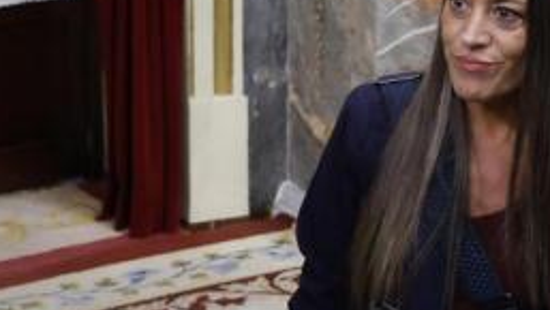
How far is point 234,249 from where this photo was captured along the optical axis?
6.20m

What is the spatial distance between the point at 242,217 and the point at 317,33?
2.31 feet

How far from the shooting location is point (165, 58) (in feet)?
20.2

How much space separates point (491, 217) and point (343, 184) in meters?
0.22

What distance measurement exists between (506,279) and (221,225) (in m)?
3.90

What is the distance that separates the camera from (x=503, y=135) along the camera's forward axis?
2.60m

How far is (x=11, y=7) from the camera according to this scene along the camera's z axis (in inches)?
257

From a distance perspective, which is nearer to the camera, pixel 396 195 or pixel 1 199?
pixel 396 195

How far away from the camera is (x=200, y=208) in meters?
6.37

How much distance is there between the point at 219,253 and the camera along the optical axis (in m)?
6.16

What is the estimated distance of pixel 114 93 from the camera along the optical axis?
628 cm

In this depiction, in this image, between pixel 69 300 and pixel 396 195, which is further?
pixel 69 300

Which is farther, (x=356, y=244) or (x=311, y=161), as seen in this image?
(x=311, y=161)

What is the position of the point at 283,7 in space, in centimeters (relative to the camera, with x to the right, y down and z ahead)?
(3, -51, 638)

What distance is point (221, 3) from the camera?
6.21 m

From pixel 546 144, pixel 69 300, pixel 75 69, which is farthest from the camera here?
pixel 75 69

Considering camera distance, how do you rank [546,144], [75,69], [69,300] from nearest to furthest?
[546,144]
[69,300]
[75,69]

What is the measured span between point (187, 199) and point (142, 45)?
1.91 ft

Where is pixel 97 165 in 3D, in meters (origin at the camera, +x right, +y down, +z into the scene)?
(-0.65, 0.04, 6.85)

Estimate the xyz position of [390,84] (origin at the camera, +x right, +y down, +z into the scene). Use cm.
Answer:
(17, -10, 270)

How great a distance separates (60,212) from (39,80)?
1.66 feet

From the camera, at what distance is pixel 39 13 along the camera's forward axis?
6614 millimetres

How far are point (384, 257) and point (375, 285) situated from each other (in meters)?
0.04
